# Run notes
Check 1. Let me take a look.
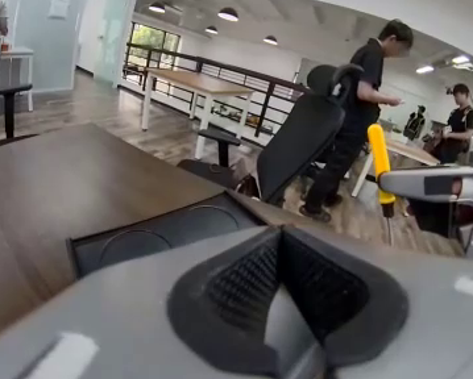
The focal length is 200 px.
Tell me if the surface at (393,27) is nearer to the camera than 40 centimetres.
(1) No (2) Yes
(1)
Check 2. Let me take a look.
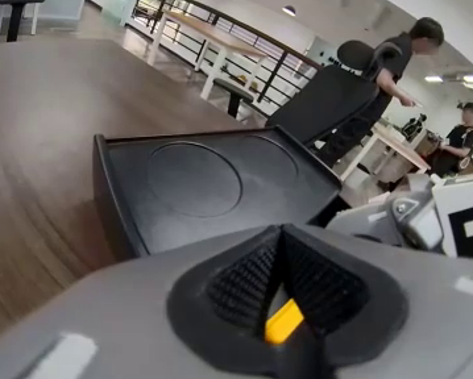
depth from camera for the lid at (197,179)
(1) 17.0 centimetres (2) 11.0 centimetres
(1)
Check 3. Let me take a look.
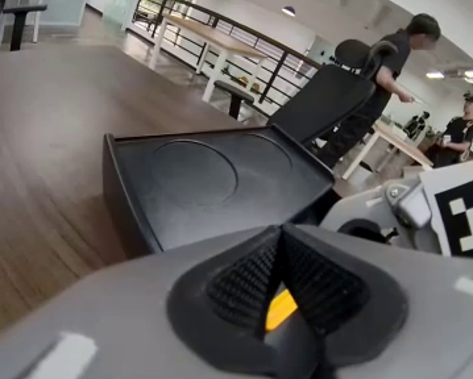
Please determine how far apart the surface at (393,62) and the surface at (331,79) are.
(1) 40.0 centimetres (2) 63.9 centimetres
(2)
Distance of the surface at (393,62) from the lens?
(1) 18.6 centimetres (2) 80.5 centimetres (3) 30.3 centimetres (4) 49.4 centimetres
(2)
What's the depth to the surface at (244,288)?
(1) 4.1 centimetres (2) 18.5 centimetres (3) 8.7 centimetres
(3)
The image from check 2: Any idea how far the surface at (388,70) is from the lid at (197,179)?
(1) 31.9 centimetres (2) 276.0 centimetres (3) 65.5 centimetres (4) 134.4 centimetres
(4)
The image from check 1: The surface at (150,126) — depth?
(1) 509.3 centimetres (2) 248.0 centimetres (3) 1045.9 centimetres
(2)
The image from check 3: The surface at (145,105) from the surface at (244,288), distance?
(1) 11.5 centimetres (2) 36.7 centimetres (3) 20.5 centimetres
(2)
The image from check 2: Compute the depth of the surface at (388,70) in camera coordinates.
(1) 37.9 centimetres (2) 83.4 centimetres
(2)
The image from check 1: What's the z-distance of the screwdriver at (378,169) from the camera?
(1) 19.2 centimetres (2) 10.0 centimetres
(1)
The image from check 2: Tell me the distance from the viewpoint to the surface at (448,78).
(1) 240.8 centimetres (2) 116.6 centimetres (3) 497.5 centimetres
(1)
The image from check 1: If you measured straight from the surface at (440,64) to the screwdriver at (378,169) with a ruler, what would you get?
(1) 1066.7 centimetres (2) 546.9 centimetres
(2)
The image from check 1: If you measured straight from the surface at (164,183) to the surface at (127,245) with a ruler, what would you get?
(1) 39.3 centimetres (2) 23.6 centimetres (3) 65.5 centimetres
(2)
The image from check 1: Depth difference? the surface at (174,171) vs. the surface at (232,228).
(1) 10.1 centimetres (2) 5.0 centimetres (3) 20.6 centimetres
(3)
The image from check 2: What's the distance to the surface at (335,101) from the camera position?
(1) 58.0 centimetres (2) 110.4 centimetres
(1)
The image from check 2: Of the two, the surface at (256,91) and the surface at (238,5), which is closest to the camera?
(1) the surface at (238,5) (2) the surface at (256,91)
(2)
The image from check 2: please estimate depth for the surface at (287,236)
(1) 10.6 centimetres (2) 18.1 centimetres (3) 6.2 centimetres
(1)
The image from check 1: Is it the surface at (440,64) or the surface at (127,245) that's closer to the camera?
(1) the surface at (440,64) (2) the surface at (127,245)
(2)
